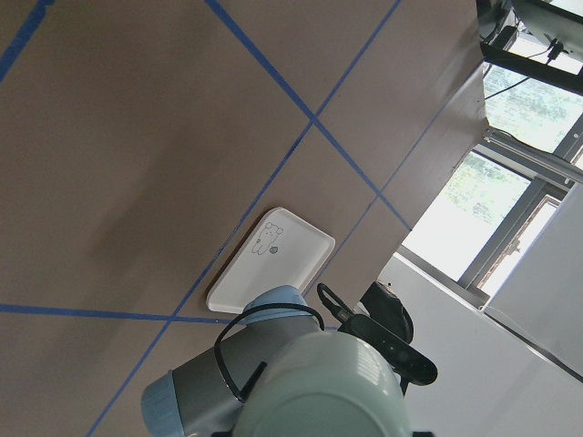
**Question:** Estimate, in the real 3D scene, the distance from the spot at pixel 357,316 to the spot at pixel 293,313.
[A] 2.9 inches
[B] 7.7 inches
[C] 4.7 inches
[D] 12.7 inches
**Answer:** C

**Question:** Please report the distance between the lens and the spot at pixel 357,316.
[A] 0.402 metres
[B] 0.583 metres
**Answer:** A

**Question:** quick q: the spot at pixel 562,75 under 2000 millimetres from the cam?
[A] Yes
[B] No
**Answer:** A

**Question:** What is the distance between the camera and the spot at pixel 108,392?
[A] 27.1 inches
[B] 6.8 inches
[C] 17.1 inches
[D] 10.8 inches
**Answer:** A

